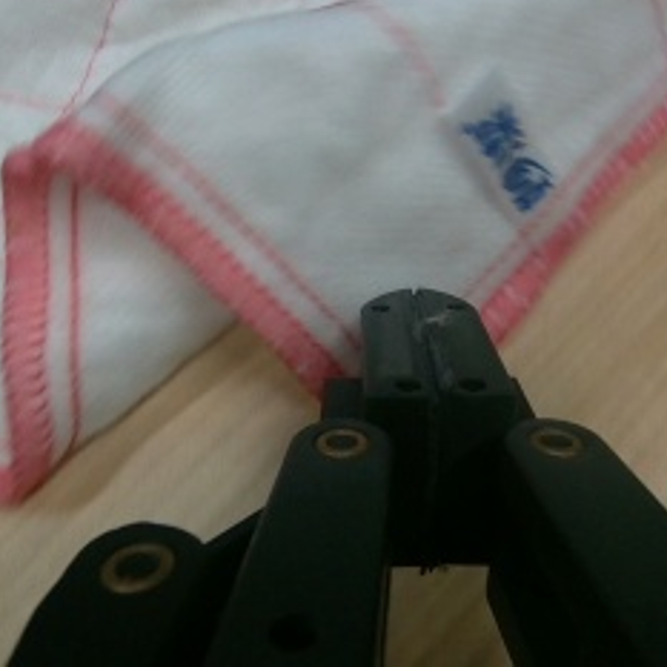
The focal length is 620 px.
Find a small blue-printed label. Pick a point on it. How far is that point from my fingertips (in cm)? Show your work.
Where the fingertips would meet: at (411, 359), depth ≈ 11.2 cm
Small blue-printed label: at (522, 176), depth ≈ 11.4 cm
Forward = object depth − fingertip depth = 11.4 − 11.2 = 0.2 cm
Right of the fingertips ≈ 2.1 cm
Down from the fingertips ≈ -3.4 cm
Straight-line distance = √(forward² + right² + down²) = √(0.2² + 2.1² + (-3.4)²) = 4.0 cm
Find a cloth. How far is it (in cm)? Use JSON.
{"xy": [90, 167], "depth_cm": 10.0}
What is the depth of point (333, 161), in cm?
10.6
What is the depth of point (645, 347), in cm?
11.2
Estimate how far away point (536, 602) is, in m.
0.068
